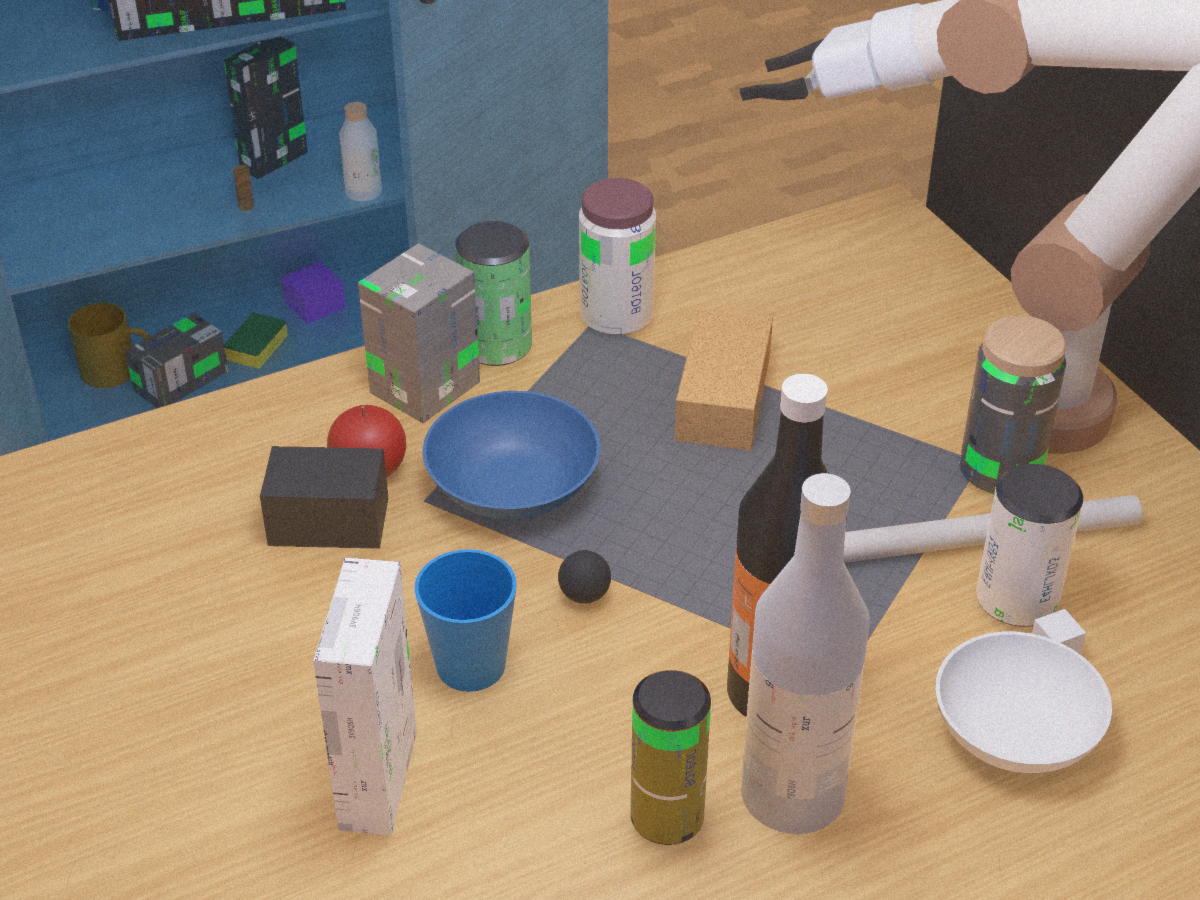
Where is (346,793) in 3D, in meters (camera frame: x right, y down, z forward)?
(-0.177, 0.240, 1.322)

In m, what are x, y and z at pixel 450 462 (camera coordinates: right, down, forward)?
(-0.128, 0.011, 1.620)

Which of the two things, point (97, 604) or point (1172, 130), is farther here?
point (97, 604)

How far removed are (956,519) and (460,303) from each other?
0.464 metres

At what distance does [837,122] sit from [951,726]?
217.4 cm

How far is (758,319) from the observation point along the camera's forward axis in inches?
67.66

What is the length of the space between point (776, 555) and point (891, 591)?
0.832ft

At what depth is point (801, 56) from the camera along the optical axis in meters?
1.707

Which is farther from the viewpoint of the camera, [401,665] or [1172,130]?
[1172,130]

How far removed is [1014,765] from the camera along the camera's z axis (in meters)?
1.354

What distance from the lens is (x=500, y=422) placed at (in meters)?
1.651

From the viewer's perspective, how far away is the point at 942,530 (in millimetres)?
1548

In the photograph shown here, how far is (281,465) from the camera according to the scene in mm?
1557

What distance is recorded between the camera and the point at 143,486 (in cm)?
162.3

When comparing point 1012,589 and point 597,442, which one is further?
point 597,442

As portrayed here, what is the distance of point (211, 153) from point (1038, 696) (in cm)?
171.3

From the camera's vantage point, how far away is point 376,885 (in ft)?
4.325
